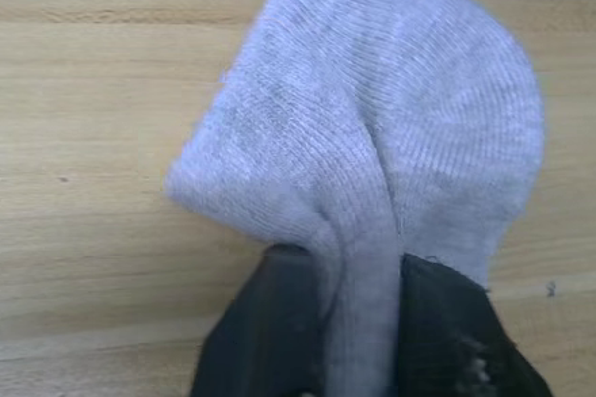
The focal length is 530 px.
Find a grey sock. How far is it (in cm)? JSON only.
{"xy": [371, 153], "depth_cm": 9.6}
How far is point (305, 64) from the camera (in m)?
0.105
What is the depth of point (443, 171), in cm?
10.0
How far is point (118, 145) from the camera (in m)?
0.121
